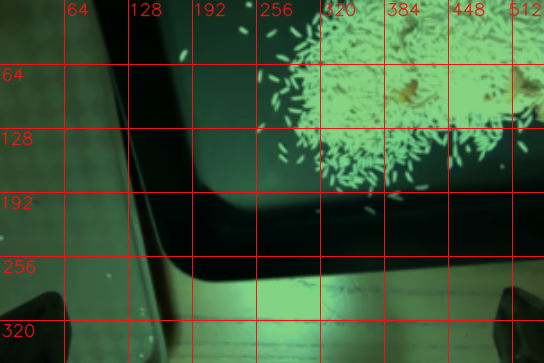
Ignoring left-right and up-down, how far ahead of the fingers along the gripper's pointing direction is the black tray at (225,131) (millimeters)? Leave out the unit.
146
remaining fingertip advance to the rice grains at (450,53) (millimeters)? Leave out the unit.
127
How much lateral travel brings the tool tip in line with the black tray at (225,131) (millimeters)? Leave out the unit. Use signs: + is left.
26
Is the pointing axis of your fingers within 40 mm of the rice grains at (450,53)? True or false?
False
